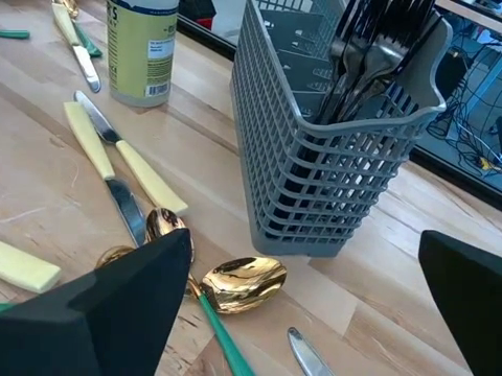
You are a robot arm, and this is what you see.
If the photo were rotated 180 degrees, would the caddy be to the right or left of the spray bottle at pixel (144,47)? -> Left.
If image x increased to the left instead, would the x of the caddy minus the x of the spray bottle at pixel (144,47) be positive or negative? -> Negative.
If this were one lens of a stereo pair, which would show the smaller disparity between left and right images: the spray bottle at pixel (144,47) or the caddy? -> The spray bottle.
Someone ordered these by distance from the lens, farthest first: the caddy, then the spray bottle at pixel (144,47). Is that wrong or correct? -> Wrong.
